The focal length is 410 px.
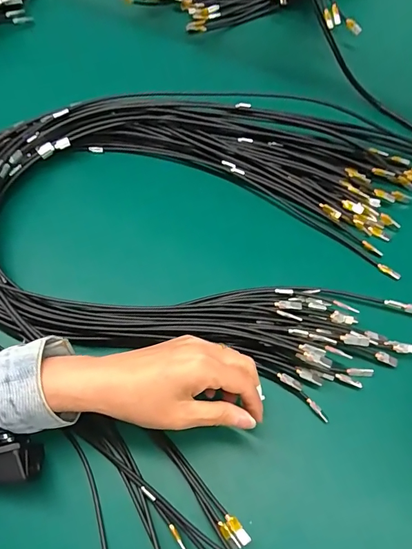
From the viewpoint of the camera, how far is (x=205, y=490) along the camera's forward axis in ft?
0.97

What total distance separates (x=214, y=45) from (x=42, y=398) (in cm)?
58.5

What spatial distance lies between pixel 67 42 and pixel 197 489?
70.0 cm

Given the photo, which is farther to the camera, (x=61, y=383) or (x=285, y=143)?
(x=285, y=143)

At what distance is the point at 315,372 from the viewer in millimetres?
347

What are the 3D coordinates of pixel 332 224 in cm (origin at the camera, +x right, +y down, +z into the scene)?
(13.7, -4.8, 45.1)

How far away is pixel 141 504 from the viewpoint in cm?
29.9

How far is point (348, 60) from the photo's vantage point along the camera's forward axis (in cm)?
61.6

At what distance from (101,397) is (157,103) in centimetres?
35.6

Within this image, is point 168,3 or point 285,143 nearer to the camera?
point 285,143

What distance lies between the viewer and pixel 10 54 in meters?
0.66

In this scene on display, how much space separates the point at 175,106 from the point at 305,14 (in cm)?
29.3

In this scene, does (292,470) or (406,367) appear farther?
(406,367)

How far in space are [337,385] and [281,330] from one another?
70 millimetres

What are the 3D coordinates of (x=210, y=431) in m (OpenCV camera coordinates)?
(0.004, 0.138, 0.332)

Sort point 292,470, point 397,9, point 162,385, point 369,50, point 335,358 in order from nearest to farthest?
1. point 162,385
2. point 292,470
3. point 335,358
4. point 369,50
5. point 397,9

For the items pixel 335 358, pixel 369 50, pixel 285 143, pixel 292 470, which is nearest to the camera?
pixel 292 470

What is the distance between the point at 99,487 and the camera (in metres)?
0.32

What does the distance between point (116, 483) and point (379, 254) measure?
1.118 ft

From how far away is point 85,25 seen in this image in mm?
702

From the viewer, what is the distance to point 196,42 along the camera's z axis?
663 millimetres

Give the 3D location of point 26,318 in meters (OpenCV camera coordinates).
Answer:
(-0.164, 0.044, 0.374)

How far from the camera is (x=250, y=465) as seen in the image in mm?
322
